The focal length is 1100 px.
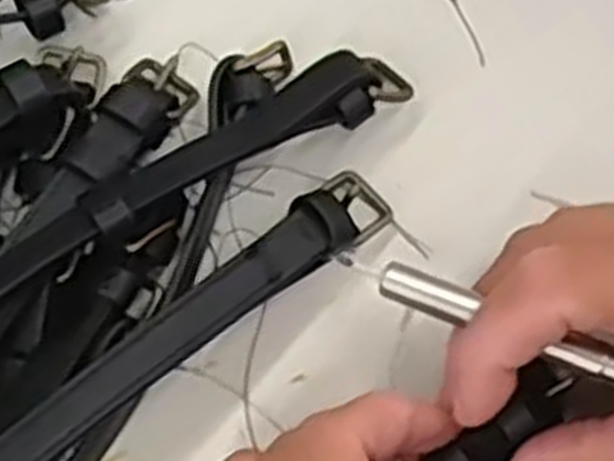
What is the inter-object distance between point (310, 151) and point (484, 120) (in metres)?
0.055

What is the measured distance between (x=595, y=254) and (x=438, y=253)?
0.081 meters

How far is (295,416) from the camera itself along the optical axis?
32.5 centimetres

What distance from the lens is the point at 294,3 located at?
1.163 feet

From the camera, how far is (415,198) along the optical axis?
335mm

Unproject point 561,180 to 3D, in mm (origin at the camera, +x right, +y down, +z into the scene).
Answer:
(78, -15, 333)

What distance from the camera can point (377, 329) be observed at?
0.328 meters

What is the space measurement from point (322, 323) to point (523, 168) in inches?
3.06

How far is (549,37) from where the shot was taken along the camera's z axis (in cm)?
34.3

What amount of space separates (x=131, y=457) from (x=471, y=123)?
14.3 centimetres

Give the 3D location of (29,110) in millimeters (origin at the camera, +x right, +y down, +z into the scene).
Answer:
(-77, -34, 308)

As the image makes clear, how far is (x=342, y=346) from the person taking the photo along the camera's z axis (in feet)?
1.078

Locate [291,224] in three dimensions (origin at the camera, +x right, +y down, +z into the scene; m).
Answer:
(-0.005, -0.002, 0.322)

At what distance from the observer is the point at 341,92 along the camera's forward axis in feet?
1.064

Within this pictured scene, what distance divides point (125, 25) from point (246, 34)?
4.0 cm

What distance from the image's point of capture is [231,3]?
1.171ft

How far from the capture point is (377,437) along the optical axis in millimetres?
267

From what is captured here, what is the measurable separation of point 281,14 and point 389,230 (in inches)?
3.14
